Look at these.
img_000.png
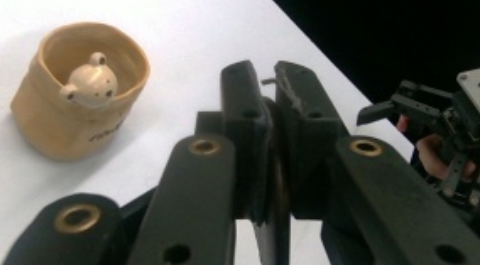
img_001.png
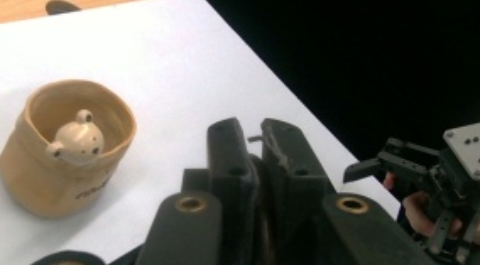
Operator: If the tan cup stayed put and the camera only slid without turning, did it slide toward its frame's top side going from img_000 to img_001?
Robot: yes
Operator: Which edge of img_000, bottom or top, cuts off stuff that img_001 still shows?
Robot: top
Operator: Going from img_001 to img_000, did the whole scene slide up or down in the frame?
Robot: up
